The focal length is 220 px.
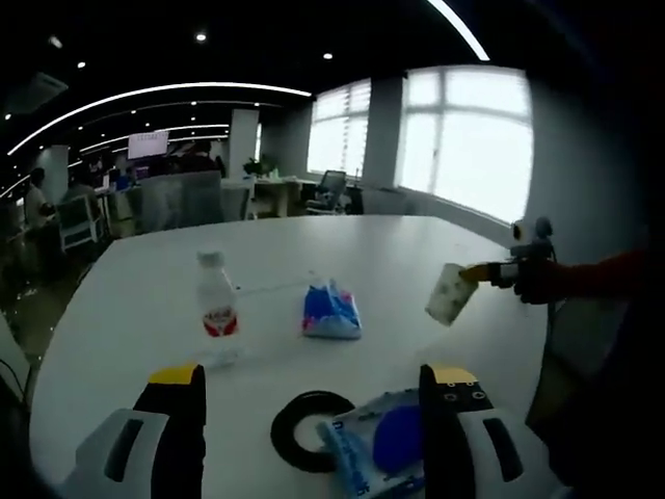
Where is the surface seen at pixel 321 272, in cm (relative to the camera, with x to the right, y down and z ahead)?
(-0.8, 2.6, 56.1)

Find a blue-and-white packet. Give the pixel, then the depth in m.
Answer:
(376, 447), 0.175 m

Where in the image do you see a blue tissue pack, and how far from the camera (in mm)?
[331,311], 393 mm

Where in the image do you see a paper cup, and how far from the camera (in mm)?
(450,293), 308 mm

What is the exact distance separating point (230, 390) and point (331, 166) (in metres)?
4.33

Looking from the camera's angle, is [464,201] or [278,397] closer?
[278,397]

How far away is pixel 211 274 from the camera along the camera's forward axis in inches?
9.66

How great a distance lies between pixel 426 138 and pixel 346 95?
206.7cm

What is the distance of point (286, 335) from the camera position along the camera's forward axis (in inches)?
14.23

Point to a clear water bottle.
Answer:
(216,308)

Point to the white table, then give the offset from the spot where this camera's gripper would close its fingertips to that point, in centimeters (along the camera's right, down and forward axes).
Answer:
(416, 244), offset (35.9, -12.0, 68.2)

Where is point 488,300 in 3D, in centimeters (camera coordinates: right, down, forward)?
(46.2, 10.8, 48.7)

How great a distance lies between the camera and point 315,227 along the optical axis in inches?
35.22

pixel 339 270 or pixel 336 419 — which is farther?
pixel 339 270

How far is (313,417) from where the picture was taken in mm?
232

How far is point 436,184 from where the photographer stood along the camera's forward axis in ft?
7.66

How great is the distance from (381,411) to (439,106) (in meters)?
3.01

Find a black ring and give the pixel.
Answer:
[309, 428]

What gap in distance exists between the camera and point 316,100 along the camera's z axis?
4.04 meters

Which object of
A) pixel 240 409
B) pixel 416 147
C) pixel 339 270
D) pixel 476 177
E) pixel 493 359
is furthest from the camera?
pixel 416 147

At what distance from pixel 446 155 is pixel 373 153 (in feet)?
4.01

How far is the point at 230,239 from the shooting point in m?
0.72

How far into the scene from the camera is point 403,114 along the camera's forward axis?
238.5 cm
